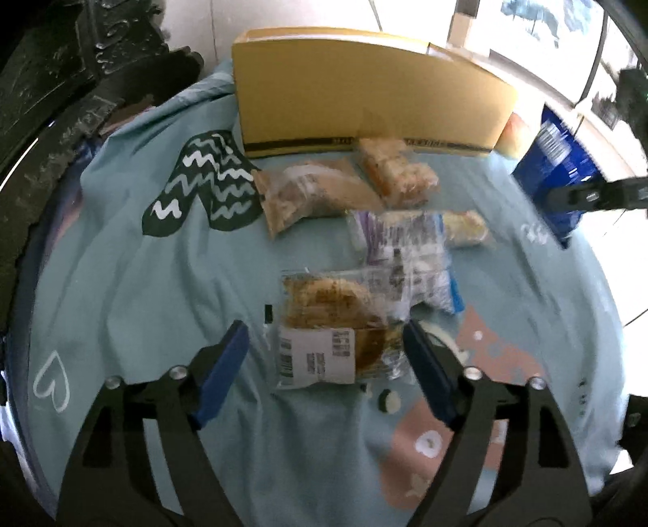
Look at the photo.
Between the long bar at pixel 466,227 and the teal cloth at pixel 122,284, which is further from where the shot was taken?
Between the teal cloth at pixel 122,284 and the long bar at pixel 466,227, the greater distance from the camera belongs to the long bar.
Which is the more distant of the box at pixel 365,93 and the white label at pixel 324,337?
Between the white label at pixel 324,337 and the box at pixel 365,93, the one that lies farther from the camera is the box.
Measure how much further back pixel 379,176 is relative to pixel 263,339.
The front-to-back separation from pixel 263,339 back to pixel 379,176 is 2.5 inches.
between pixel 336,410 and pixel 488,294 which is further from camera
As for pixel 336,410 and pixel 488,294, the farther away is pixel 488,294.
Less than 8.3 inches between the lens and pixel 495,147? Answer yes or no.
No.
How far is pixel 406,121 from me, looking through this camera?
The camera depth at pixel 406,121 is 8.6 inches.
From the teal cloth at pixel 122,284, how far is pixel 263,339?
A straight line from the teal cloth at pixel 122,284 to pixel 263,339 would be 4.6 inches long.
